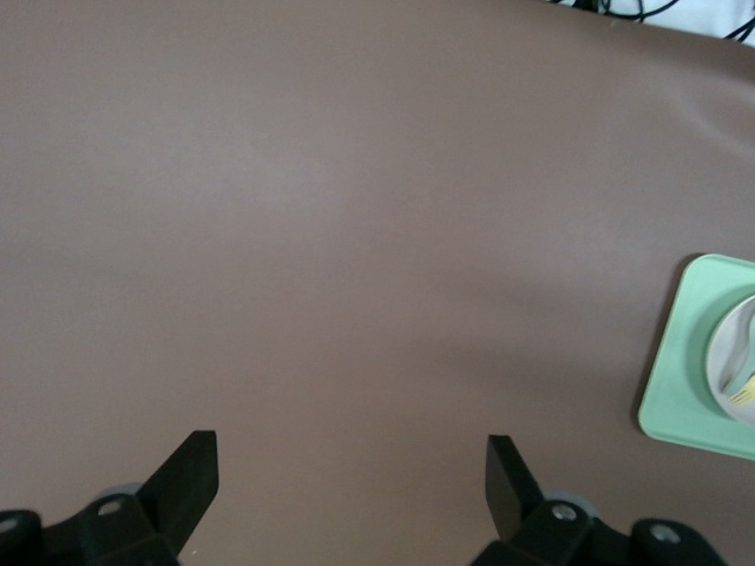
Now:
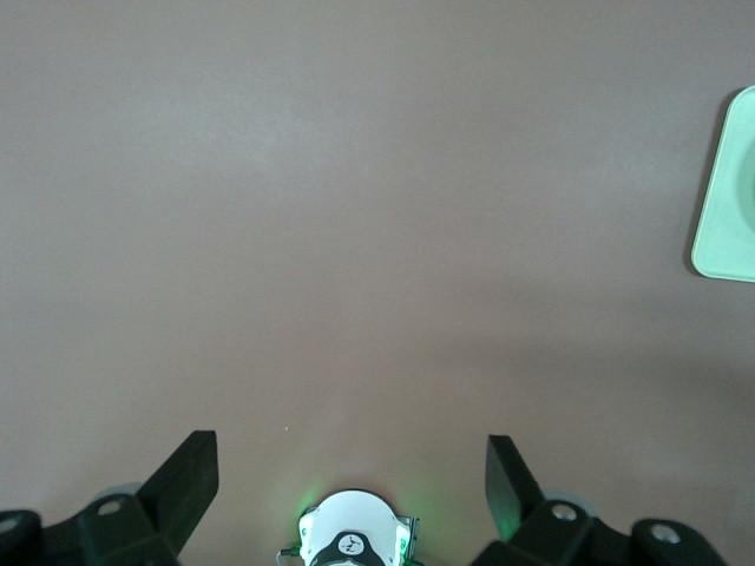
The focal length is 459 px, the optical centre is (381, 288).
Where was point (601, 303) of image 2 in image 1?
[542, 454]
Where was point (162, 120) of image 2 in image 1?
[90, 215]
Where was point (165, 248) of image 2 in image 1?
[78, 349]
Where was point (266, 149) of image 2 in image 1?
[200, 258]
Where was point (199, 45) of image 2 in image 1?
[140, 143]
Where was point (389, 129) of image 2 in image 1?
[335, 253]
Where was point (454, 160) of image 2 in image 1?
[401, 293]
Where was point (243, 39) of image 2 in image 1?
[188, 142]
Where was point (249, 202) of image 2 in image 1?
[176, 311]
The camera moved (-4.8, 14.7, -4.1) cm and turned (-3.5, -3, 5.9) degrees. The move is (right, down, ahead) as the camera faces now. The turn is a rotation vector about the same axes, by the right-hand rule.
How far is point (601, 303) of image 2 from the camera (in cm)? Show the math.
Same point in image 1: (542, 454)
Lens distortion: small
With the camera's turn undone = (542, 454) rotated by (3.5, 3, -5.9) degrees = (581, 408)
Shift in y = 408 − 303 = 105 px
Pixels from centre = 408 − 288 = 120 px
Depth = (focal length × move down − pixels from centre × move ahead) / shift = (459 × 14.7 − 120 × (-4.1)) / 105 = (6747.3 − (-492)) / 105 = 7239.3 / 105 = 68.9 cm
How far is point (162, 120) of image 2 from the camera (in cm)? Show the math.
Same point in image 1: (90, 215)
Lens distortion: small
With the camera's turn undone = (90, 215) rotated by (3.5, 3, -5.9) degrees = (113, 217)
Shift in y = 217 − 120 = 97 px
Pixels from centre = 217 − 288 = -71 px
Depth = (focal length × move down − pixels from centre × move ahead) / shift = (459 × 14.7 − (-71) × (-4.1)) / 97 = (6747.3 − 291.1) / 97 = 6456.2 / 97 = 66.6 cm
